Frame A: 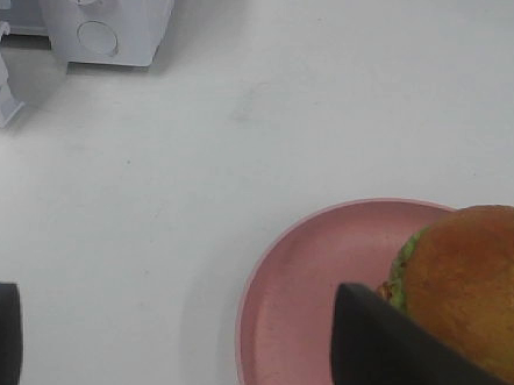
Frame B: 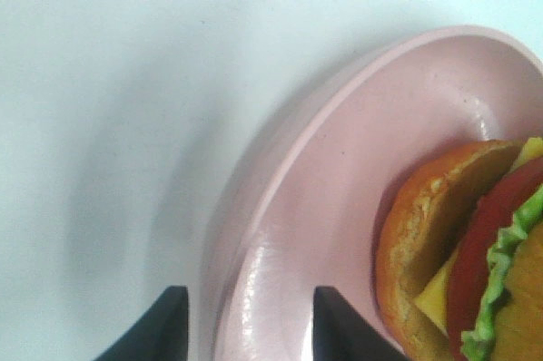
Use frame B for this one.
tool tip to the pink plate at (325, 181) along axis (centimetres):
5.7
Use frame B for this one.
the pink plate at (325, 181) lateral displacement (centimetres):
right by 2.8
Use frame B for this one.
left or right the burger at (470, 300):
right
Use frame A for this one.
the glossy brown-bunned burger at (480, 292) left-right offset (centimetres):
right by 14.1
